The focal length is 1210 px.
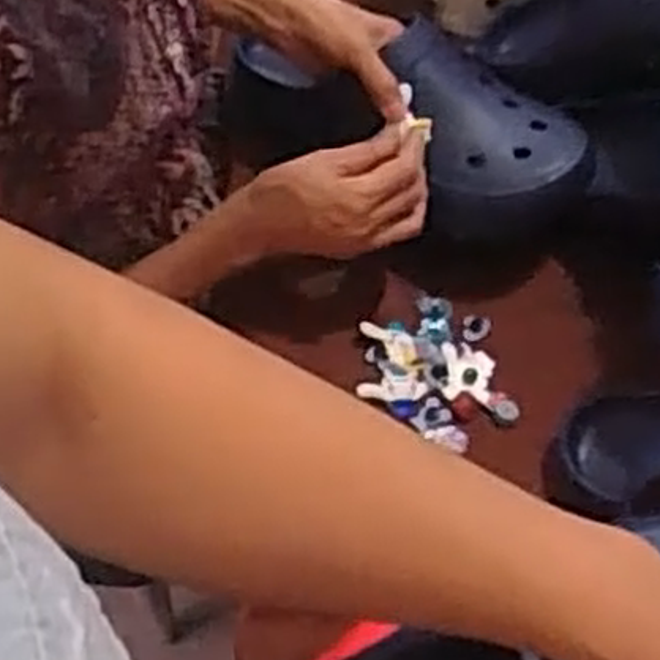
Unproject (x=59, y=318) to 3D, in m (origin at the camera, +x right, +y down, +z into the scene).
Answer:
(-0.079, -0.003, 0.350)

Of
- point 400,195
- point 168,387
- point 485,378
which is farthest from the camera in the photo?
point 485,378

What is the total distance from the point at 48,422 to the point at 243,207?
457mm

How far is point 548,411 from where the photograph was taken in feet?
2.998

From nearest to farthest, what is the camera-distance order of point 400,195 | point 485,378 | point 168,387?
point 168,387
point 400,195
point 485,378

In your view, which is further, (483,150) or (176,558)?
(483,150)

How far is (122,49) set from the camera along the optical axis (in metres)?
0.713

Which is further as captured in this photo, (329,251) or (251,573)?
(329,251)

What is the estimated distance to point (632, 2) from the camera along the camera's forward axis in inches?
34.16

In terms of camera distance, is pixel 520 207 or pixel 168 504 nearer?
pixel 168 504

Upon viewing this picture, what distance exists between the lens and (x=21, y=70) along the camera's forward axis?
0.593 m

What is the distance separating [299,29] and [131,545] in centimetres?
52.3

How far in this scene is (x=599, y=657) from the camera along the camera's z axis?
409 millimetres

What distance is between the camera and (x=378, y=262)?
2.908 ft

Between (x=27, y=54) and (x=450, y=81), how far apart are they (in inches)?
13.95

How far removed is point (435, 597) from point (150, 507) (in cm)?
9.6

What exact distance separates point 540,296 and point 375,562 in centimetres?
52.7

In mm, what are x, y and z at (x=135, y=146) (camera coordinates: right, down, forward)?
(-125, -118, 761)

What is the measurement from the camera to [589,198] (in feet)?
2.792

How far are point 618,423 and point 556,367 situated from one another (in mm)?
96

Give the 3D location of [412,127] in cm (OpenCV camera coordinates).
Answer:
(5.6, -13.8, 82.5)

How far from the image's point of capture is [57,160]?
681 mm

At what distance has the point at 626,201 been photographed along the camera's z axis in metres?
0.847
